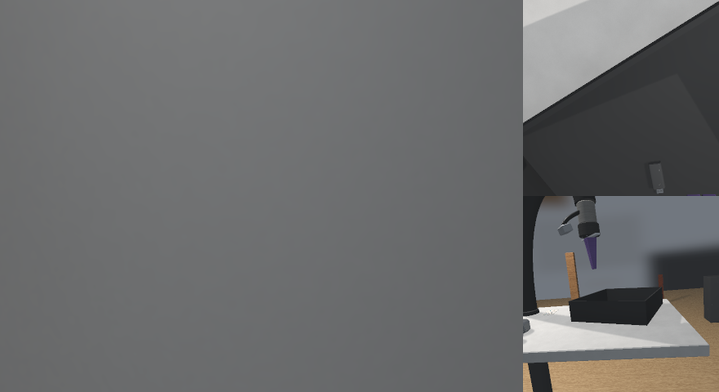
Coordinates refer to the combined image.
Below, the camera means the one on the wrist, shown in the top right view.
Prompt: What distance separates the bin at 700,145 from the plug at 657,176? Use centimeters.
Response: 6.2 centimeters.

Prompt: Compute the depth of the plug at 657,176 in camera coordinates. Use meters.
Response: 0.341 meters.

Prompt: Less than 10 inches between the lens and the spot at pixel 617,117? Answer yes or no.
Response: No.

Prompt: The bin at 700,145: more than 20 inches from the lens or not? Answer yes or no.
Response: No.

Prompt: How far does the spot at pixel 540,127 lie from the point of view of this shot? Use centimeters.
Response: 36.1 centimeters.

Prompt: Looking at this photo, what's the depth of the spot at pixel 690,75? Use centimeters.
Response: 30.7 centimeters.

